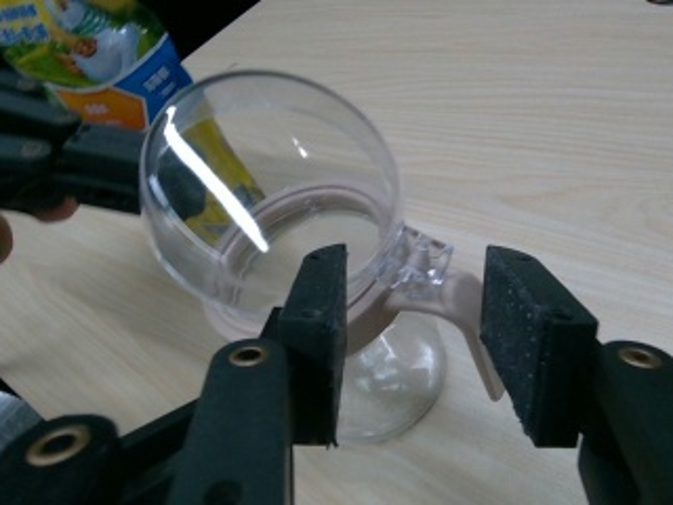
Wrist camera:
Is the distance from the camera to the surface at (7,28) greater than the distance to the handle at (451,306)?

Yes

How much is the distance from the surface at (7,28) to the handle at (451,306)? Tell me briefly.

I get 0.289 meters.

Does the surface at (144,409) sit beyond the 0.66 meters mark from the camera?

No

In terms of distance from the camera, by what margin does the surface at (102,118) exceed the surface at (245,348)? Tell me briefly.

0.199 meters, approximately.

